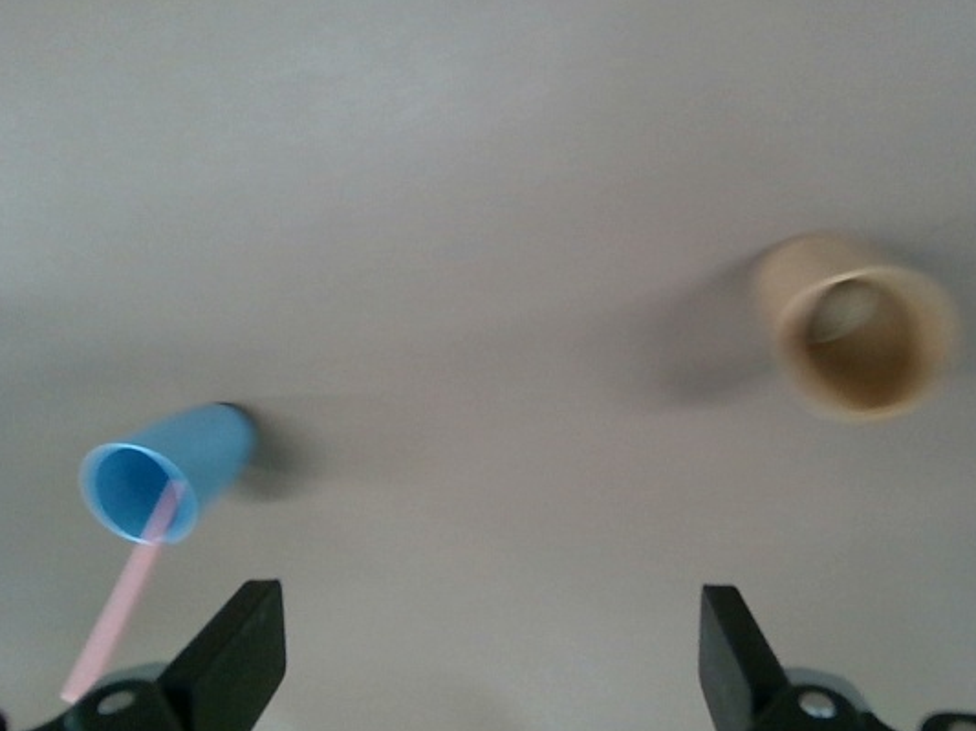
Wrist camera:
With respect to the gripper, is the blue cup located on the left or on the right? The blue cup? left.
Would the hand remain short of the blue cup following a 20 inches forward move along its axis? nope
